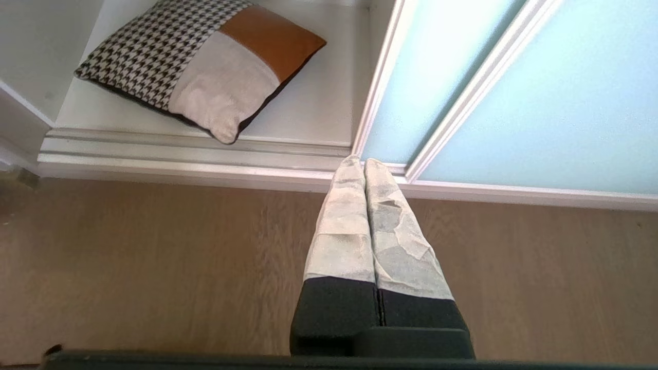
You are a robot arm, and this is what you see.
### Which one is deeper in the image, the cushion at (200, 67) or the spot at (516, 60)?
(A) the cushion at (200, 67) (B) the spot at (516, 60)
A

### Please tell me the depth of the spot at (380, 62) as seen from the camera.
(A) 10in (B) 20in
B

### From where the camera is, is the spot at (631, 134) the more distant one compared to the spot at (348, 134)?
(A) Yes (B) No
B

### For my depth test, please say which of the spot at (386, 44) and the spot at (114, 60) is the farther object.
(A) the spot at (386, 44) (B) the spot at (114, 60)
B

### Tell me the distance from the viewpoint to the spot at (11, 221).
(A) 61in (B) 31in
B

